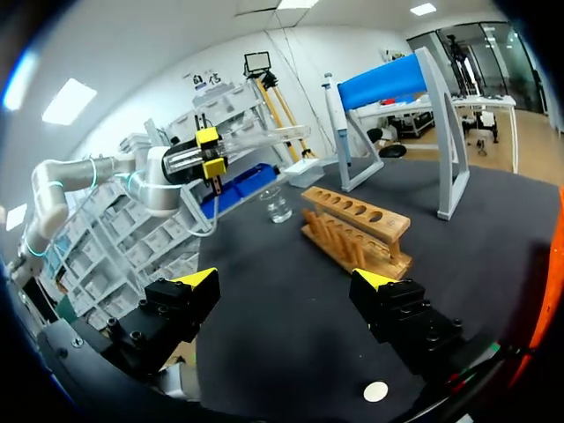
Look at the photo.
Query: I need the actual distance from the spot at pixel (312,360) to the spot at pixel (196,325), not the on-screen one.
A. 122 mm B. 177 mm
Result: B. 177 mm
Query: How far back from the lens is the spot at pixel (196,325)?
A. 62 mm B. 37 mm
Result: A. 62 mm
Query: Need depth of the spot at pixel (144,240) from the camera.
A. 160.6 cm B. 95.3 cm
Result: A. 160.6 cm
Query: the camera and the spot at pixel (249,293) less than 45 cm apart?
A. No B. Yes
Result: B. Yes
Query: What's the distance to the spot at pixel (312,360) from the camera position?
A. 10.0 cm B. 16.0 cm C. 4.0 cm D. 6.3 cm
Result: B. 16.0 cm
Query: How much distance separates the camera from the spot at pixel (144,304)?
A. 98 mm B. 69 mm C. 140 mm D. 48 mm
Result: D. 48 mm
